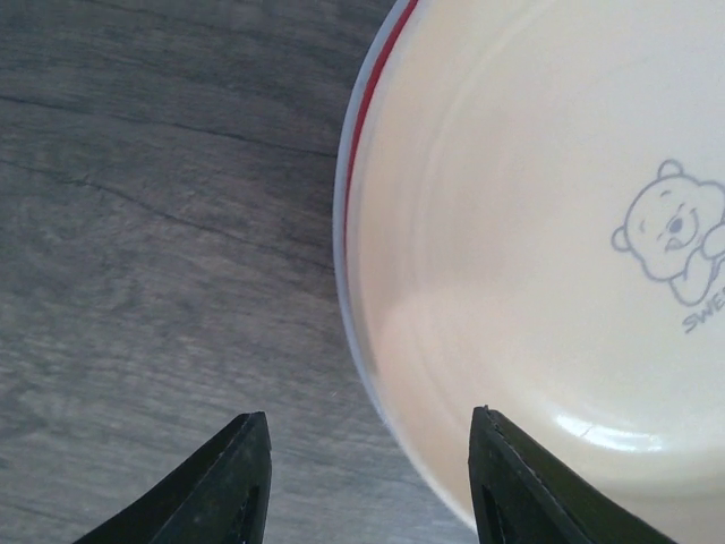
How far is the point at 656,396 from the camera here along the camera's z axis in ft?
0.450

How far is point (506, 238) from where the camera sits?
0.423 ft

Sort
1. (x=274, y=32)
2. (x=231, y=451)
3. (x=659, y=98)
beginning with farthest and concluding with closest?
(x=274, y=32) > (x=659, y=98) > (x=231, y=451)

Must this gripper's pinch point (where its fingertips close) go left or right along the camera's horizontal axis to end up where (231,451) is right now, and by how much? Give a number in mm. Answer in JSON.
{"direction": "left", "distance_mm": 23}

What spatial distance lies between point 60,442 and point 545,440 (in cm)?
16.9

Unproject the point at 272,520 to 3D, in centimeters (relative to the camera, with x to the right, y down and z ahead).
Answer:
(-3.6, 9.2, 16.6)

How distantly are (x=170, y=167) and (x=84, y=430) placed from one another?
0.329 feet

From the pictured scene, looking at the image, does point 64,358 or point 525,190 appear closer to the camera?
point 525,190

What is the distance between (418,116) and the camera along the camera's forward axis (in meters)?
0.111

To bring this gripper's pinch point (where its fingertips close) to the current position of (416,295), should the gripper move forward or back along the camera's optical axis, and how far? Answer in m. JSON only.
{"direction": "forward", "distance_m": 0.029}

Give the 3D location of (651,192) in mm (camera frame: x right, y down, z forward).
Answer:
(83, -25, 129)

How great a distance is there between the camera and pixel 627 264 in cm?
13.1

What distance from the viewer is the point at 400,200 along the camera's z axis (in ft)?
0.382

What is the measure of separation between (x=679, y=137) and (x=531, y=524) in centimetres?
11.9

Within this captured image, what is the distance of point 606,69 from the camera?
0.121 metres

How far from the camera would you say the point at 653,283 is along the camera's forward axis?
5.20 inches

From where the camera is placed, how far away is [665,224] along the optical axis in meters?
0.130

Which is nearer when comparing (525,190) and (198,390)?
(525,190)

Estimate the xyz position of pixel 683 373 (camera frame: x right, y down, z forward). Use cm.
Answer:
(9.9, 3.0, 13.7)

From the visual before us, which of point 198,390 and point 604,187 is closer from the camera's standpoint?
point 604,187

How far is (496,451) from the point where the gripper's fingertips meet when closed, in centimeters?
2.9

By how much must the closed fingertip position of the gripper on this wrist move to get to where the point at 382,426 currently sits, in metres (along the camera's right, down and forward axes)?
(0.005, 0.021, 0.070)

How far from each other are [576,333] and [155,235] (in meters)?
0.143

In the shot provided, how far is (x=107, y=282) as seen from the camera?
15.6cm

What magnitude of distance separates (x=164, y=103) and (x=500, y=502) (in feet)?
0.507

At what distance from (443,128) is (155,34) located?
10.7 cm

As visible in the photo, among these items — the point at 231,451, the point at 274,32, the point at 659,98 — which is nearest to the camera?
the point at 231,451
